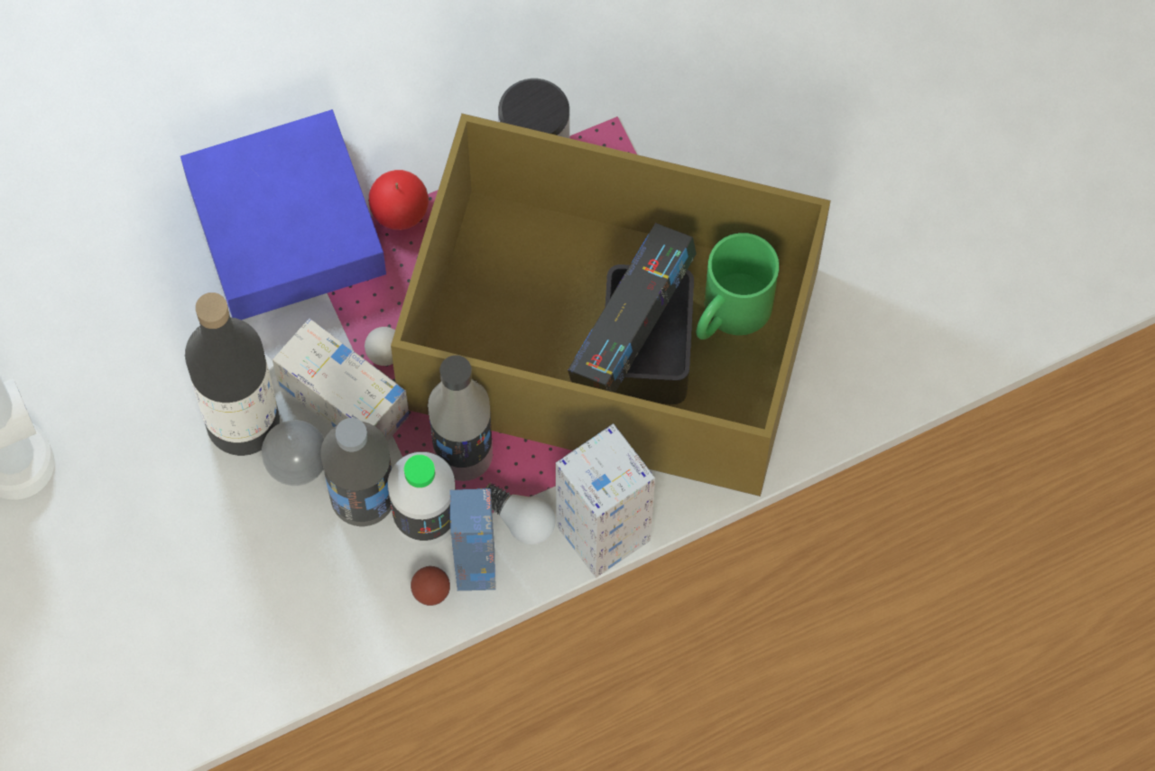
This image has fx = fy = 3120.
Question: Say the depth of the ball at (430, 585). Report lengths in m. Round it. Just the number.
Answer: 3.1

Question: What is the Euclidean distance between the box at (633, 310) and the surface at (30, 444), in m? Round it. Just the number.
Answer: 0.6

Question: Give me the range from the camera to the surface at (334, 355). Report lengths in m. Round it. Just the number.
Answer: 3.1

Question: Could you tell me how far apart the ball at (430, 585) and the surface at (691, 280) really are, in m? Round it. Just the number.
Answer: 0.4

